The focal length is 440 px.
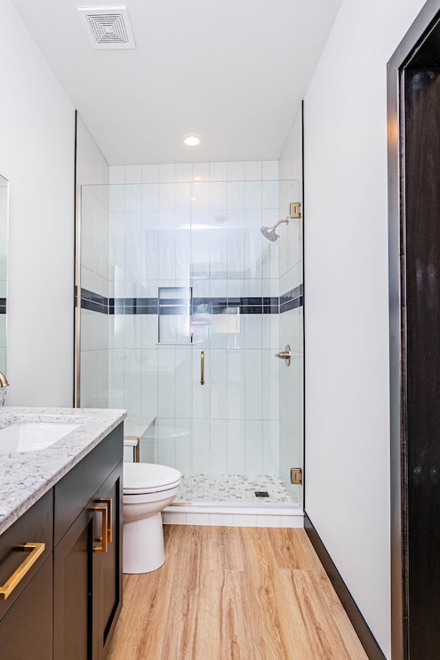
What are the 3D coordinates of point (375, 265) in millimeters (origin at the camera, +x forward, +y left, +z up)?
(1528, -525, 215)

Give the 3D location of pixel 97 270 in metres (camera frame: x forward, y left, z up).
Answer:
(3.01, 0.85, 0.41)

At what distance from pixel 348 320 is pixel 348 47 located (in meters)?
1.09

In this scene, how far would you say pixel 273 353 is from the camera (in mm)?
3273

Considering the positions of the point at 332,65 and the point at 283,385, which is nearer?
the point at 332,65

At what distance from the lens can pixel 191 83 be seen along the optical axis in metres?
2.48

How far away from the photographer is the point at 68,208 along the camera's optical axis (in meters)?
2.63

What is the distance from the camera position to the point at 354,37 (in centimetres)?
180

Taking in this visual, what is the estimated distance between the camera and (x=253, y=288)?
3265mm

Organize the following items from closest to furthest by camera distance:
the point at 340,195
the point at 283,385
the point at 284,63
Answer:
the point at 340,195 → the point at 284,63 → the point at 283,385

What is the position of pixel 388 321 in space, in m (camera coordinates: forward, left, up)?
(1.41, -0.53, 0.02)

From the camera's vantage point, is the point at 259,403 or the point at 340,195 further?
the point at 259,403

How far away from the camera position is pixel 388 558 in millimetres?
1347

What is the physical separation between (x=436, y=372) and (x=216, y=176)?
8.85 ft

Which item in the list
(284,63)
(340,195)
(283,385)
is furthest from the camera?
(283,385)

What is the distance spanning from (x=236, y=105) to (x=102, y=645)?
2.75 metres

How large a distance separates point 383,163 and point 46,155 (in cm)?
165

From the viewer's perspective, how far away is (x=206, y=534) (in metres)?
2.45

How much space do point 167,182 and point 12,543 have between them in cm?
314

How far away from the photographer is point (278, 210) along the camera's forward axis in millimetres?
3310

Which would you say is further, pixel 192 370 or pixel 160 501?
pixel 192 370

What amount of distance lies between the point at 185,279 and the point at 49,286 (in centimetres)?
114

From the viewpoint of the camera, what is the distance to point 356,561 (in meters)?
1.64
